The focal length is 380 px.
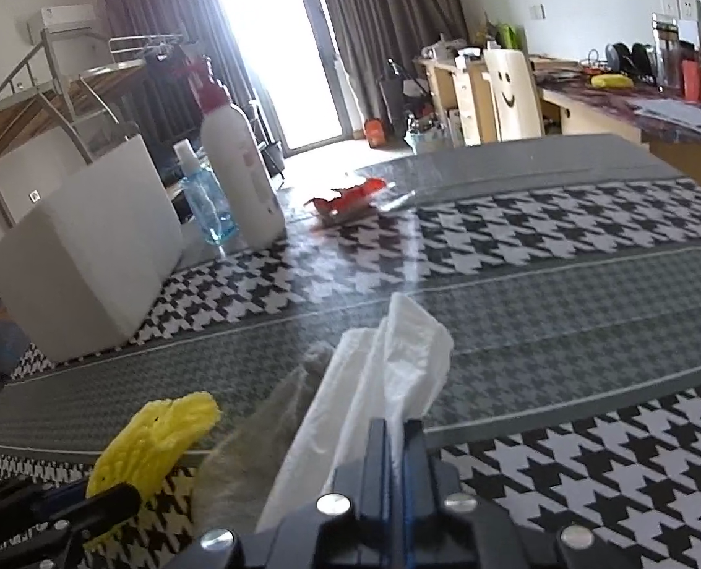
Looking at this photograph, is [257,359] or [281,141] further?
[281,141]

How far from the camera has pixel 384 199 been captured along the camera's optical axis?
1.225ft

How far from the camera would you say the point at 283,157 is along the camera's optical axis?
11.283 ft

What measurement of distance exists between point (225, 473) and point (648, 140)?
2.156 ft

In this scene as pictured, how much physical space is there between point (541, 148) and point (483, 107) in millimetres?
1333

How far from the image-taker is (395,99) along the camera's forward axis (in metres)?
2.899

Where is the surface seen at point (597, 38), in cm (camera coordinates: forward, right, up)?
(108.1, 96.4, 108.7)

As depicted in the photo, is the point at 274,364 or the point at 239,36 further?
the point at 239,36

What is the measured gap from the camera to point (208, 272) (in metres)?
0.369

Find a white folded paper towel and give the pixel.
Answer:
(387,362)

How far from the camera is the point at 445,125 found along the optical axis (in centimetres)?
234.1

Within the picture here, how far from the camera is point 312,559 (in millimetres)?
57

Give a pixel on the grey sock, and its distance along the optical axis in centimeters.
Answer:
[264, 430], 18.1 centimeters

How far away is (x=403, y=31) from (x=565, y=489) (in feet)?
12.348

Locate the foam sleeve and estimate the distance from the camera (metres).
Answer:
(158, 437), 0.149 metres

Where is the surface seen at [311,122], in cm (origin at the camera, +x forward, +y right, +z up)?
(363.2, -42.8, 166.0)

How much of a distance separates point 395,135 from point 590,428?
10.945 ft

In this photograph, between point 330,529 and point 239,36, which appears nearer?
point 330,529

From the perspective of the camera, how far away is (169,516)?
157 millimetres

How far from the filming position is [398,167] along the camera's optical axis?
446 mm
